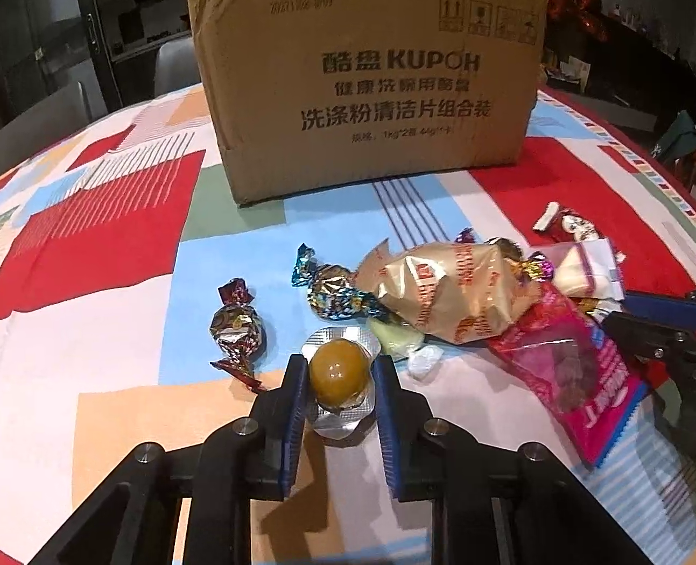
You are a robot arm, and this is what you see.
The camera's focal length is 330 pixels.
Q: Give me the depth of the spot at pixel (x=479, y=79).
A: 0.178m
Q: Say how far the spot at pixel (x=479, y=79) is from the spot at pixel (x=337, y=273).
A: 0.163m
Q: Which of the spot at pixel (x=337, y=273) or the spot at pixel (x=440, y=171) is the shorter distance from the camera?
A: the spot at pixel (x=337, y=273)
